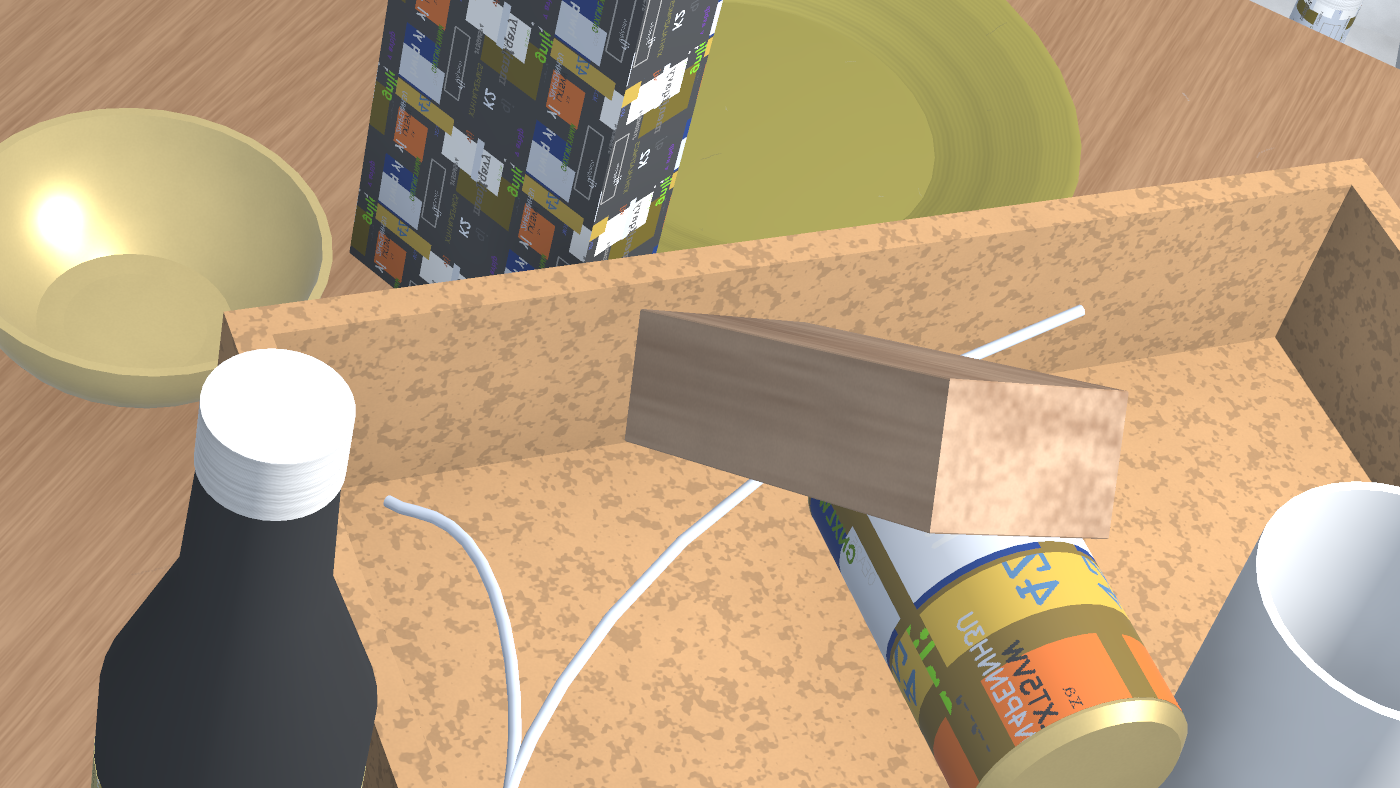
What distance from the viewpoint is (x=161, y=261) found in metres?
0.879

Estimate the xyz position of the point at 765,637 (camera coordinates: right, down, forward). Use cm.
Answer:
(1.9, 7.1, 82.7)

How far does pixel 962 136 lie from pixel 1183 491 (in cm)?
16.4

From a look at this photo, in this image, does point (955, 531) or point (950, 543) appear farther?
point (950, 543)

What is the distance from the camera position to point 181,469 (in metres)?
0.830

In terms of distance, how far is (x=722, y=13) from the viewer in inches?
40.05

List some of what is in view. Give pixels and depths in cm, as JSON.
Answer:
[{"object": "bowl", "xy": [145, 249], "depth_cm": 87.9}]

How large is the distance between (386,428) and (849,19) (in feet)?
0.956

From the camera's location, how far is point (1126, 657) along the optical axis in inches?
30.00

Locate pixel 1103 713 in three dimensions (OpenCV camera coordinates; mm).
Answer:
(107, 85, 746)

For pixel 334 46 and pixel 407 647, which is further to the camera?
pixel 334 46

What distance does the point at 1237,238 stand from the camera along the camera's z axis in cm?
90.8

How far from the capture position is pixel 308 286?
2.782 feet

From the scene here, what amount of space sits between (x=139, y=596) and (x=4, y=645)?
4.1 cm

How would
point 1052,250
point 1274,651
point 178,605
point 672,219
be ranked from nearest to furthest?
point 178,605
point 1274,651
point 1052,250
point 672,219

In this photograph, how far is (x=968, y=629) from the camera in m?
0.767

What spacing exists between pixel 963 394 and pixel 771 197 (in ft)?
0.973

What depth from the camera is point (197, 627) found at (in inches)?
22.64
